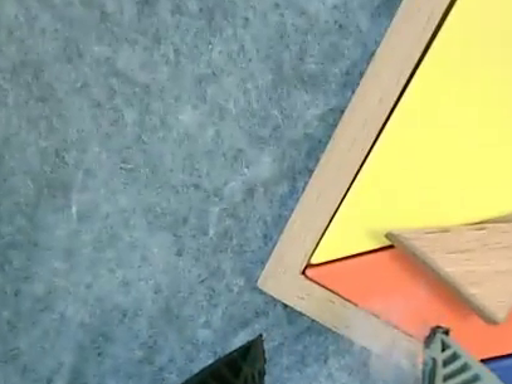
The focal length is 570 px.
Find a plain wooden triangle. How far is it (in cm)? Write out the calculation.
Location: (491, 262)
Edge pixels: (481, 224), (484, 317)
Apparent size = √((484 − 481)² + (317 − 224)²) = 93 px
Actual size ≈ 2.5 cm
Depth = focal length × actual size ÷ apparent size = 570 × 2.5 ÷ 93 = 15.3 cm
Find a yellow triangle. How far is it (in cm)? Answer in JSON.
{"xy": [471, 149], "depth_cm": 14.0}
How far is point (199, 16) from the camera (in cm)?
15.0
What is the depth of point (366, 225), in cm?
15.0
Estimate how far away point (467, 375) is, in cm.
11.0
